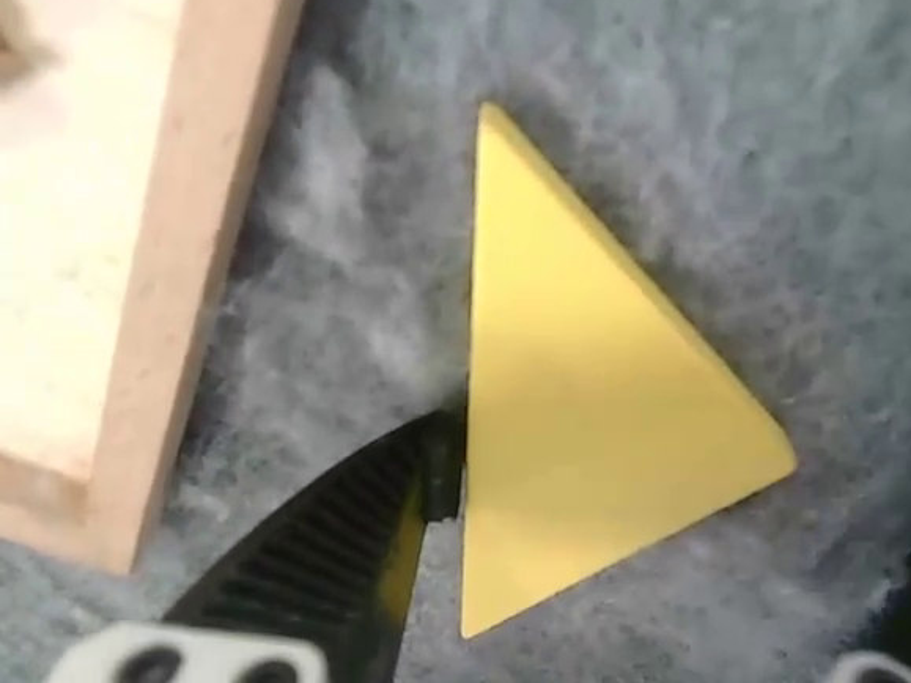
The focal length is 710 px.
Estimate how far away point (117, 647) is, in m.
0.071
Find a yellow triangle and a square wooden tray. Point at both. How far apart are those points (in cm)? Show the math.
Yellow triangle: pixel (614, 430), depth ~ 10.5 cm
Square wooden tray: pixel (148, 36), depth ~ 8.7 cm
Offset in the image plane ~ 7.8 cm
Depth offset = 10.5 - 8.7 = 1.8 cm
Straight-line distance = sqrt(offset in the image plane**2 + depth offset**2) = sqrt(7.8**2 + 1.8**2) = 8.0 cm
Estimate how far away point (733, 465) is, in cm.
10.5
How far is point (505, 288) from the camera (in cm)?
9.6
